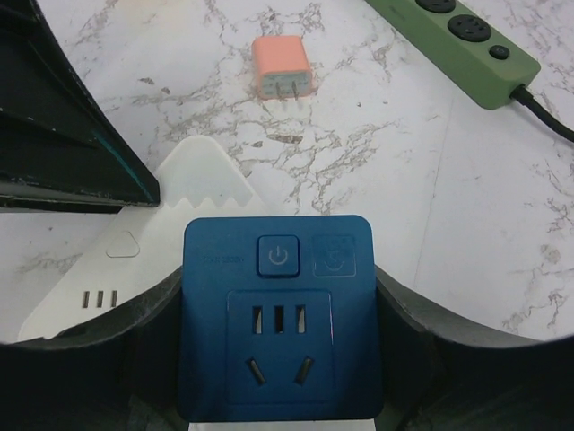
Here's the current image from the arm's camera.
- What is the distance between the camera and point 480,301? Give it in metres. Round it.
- around 0.21 metres
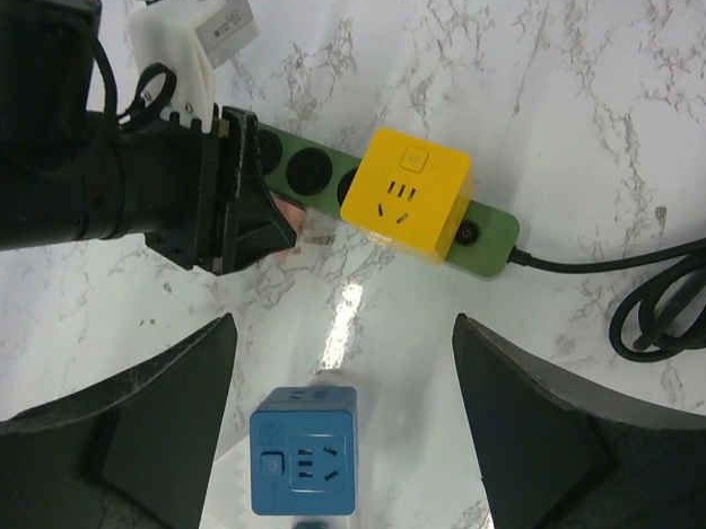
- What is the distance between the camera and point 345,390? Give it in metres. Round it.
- around 0.29 metres
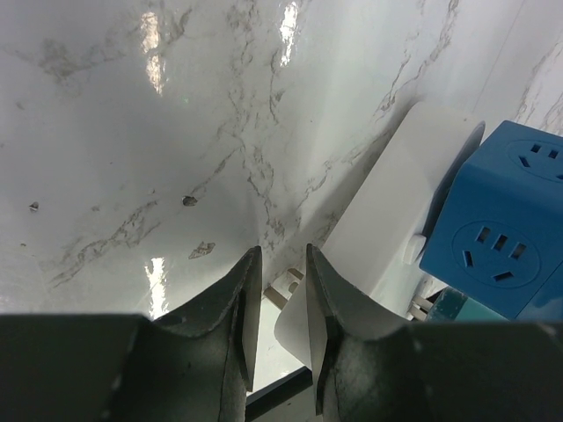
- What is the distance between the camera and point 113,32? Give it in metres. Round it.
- around 0.08 metres
